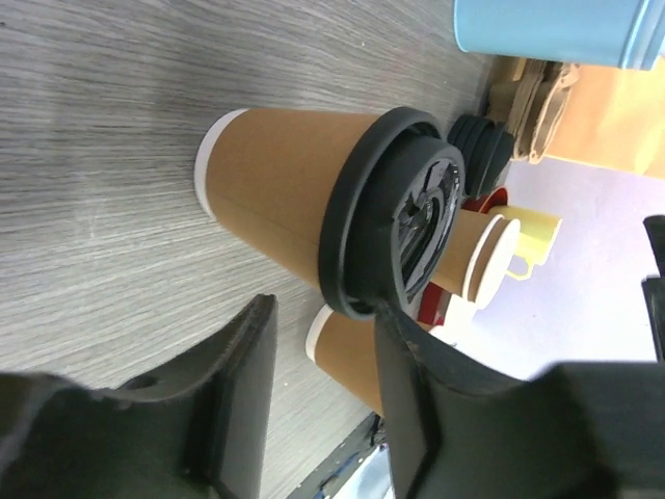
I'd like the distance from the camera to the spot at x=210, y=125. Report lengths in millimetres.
190
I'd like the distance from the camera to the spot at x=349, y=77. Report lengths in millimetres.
264
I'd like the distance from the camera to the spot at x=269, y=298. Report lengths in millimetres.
136
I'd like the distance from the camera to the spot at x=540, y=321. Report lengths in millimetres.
834
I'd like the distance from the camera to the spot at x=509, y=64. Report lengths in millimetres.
499
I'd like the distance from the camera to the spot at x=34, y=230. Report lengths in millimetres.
145
